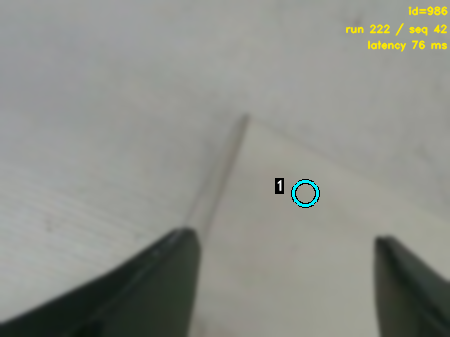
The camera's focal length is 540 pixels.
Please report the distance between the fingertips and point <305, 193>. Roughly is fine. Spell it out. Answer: One hundred thirty-nine millimetres.
